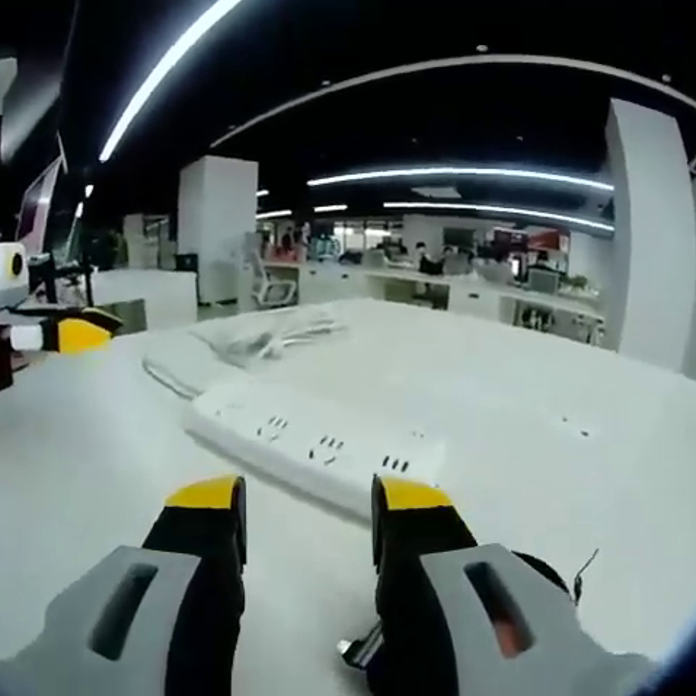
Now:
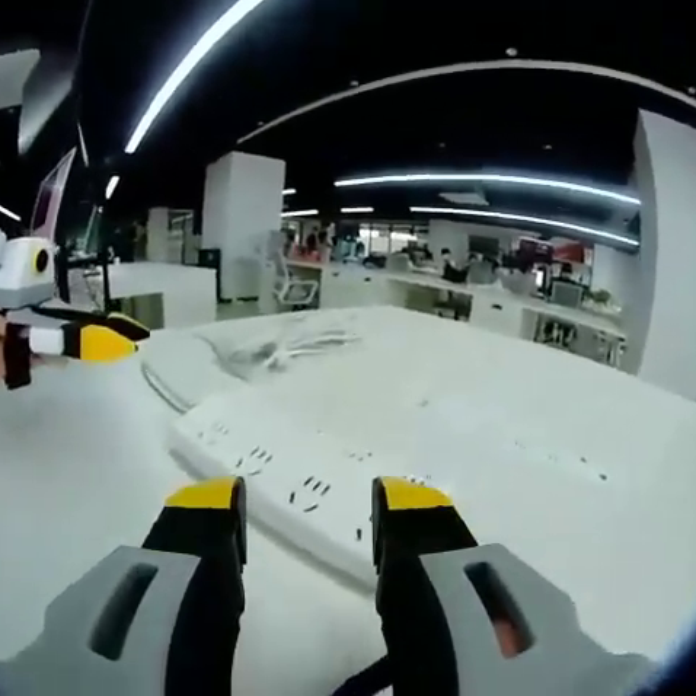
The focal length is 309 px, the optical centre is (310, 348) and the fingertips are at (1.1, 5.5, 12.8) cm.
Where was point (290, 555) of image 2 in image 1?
[301, 501]
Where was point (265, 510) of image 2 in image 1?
[282, 466]
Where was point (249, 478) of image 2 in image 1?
[269, 445]
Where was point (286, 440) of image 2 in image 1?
[294, 413]
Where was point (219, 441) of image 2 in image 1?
[236, 416]
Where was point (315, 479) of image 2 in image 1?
[329, 438]
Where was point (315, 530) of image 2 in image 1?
[332, 478]
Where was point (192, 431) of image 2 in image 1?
[210, 410]
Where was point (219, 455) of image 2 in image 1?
[237, 426]
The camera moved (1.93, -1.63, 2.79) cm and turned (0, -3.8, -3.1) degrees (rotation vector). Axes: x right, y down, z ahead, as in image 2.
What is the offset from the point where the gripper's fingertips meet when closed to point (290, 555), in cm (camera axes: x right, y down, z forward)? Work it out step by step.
Same point in image 1: (301, 501)
Lens distortion: too large to triangulate
Depth by eye ~ 14.3 cm
Right of the camera ~ -1.1 cm
Down from the camera ~ 11.5 cm
Offset = (right, down, depth) - fingertips = (-1.1, 11.5, 14.3) - (1.1, 5.5, 12.8) = (-2.2, 6.0, 1.5) cm
Is that point where the fingertips would close? no
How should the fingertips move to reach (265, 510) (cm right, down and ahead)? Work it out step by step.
Same point in image 1: (282, 466)
Lens distortion: too large to triangulate
Depth by eye ~ 16.0 cm
Right of the camera ~ -2.6 cm
Down from the camera ~ 9.4 cm
Offset = (right, down, depth) - fingertips = (-2.6, 9.4, 16.0) - (1.1, 5.5, 12.8) = (-3.7, 3.9, 3.2) cm
Is that point where the fingertips would close? no
